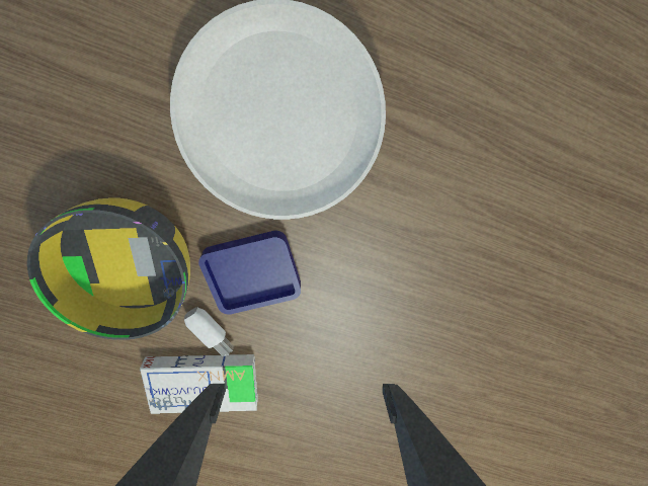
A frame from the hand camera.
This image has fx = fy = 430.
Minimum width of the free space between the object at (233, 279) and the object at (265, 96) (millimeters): 17 millimetres
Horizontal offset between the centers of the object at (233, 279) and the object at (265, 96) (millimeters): 123 millimetres
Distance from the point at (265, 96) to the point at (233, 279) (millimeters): 144 millimetres
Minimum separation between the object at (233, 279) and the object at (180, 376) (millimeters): 53 millimetres
